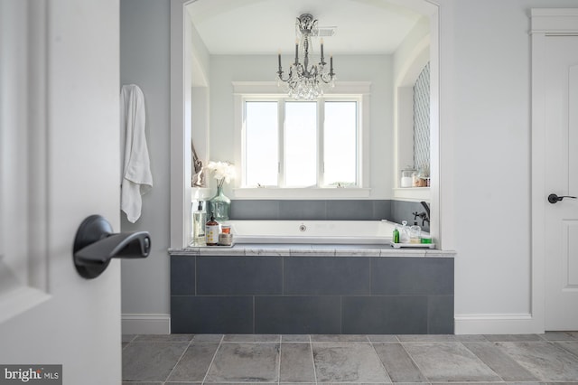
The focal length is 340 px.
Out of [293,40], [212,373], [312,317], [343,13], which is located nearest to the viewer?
[212,373]

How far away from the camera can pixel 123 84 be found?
245 centimetres

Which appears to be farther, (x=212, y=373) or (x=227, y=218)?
(x=227, y=218)

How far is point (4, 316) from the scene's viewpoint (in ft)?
0.80

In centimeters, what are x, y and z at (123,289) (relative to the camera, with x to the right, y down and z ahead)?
(-118, 69, 245)

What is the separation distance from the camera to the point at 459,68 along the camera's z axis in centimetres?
246

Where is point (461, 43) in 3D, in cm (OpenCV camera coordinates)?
(124, -106, 247)

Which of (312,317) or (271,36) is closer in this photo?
(312,317)

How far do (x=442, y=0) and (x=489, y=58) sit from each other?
0.53 metres

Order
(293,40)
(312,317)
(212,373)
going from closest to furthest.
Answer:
1. (212,373)
2. (312,317)
3. (293,40)

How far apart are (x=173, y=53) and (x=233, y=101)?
5.64 feet

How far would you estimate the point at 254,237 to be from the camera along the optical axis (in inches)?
103

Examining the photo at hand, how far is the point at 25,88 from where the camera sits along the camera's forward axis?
275mm

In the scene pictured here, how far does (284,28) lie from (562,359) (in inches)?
136

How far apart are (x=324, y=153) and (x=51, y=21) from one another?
4.01m

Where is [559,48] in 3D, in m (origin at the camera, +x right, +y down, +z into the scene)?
(1.96, -1.05, 2.50)

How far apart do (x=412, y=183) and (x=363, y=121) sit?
101 cm

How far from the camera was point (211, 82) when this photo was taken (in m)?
4.11

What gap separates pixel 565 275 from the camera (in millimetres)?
2504

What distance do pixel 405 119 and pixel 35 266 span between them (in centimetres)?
409

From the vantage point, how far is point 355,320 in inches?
94.3

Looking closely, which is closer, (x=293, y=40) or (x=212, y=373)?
(x=212, y=373)

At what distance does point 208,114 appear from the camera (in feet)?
13.1
